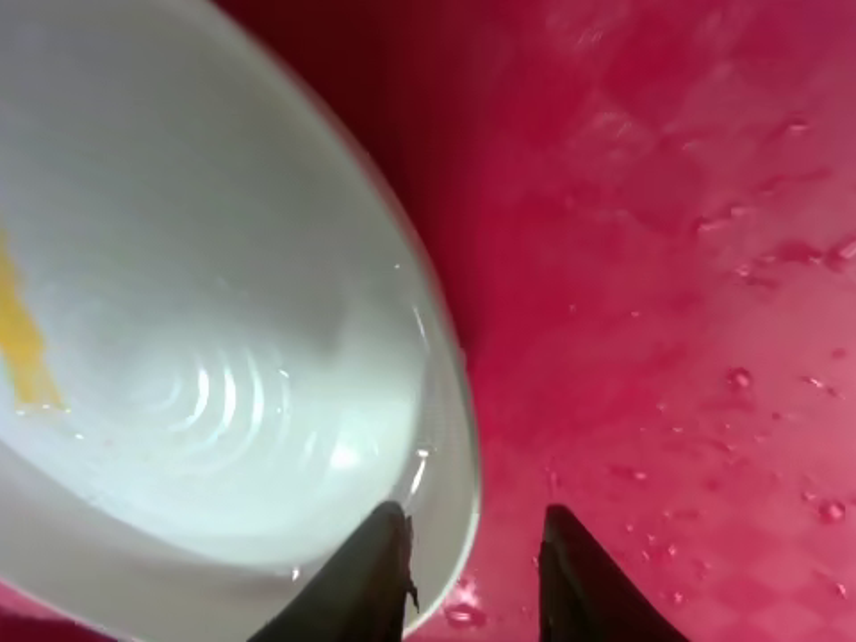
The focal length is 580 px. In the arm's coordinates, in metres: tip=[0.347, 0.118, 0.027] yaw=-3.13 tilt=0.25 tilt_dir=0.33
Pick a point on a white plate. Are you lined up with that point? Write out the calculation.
White plate: pixel (186, 389)
Going straight down, the gripper lands at: (505, 411)
Gap right in the picture: about -0.077 m
Gap up in the picture: about -0.005 m (measured in the arm's xy plane; from this camera angle, the point appears above the landing spot)
Picture right, in the arm's axes = (cos(yaw), sin(yaw)) = (cos(-3.13), sin(-3.13)) = (-1.000, -0.012)
Picture up, in the arm's axes = (-sin(yaw), cos(yaw)) = (0.012, -1.000)
Move = gap right * picture right + gap up * picture up = -0.077 * (-1.000, -0.012) + (-0.005) * (0.012, -1.000) = (0.077, 0.006) m
Target = tip + move = (0.347, 0.118) + (0.077, 0.006) = (0.424, 0.124) m
Length of the move = sqrt(0.077^2 + 0.006^2) = 0.077 m
Lined up (within 0.02 m)? 0.077 >= 0.02, so no
